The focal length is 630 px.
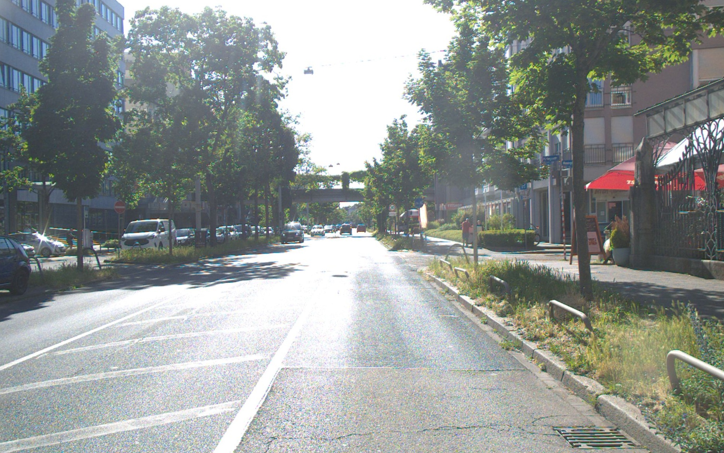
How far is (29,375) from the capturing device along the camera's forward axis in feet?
22.4

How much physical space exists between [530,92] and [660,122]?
24.8ft

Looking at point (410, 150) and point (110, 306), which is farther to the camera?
point (410, 150)

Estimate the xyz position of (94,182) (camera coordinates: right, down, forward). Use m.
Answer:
(-8.41, -1.30, 20.09)

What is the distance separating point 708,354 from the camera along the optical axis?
5.04 metres

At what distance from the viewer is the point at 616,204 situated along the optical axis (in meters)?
35.3

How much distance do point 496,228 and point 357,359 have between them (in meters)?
30.9

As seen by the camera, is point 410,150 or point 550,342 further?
point 410,150

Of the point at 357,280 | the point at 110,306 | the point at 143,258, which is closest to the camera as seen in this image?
the point at 110,306

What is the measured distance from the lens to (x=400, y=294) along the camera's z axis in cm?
1398

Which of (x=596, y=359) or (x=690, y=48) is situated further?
(x=690, y=48)

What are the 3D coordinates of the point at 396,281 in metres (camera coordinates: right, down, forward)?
(0.91, 1.41, 16.90)

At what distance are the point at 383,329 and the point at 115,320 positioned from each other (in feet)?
15.6

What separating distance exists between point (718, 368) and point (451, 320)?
5781 mm

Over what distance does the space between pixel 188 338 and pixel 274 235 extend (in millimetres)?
62332

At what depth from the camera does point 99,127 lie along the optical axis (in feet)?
63.7

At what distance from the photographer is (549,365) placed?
7.09 m

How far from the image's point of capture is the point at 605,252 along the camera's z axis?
18141 millimetres

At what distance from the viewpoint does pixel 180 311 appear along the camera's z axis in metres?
11.4

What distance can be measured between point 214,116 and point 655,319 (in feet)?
107

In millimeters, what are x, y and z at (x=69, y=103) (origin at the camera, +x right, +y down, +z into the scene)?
(-8810, -3533, 19221)

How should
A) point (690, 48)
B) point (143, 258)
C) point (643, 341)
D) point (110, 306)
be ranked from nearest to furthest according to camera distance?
point (643, 341) → point (690, 48) → point (110, 306) → point (143, 258)

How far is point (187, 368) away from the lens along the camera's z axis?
6935 millimetres
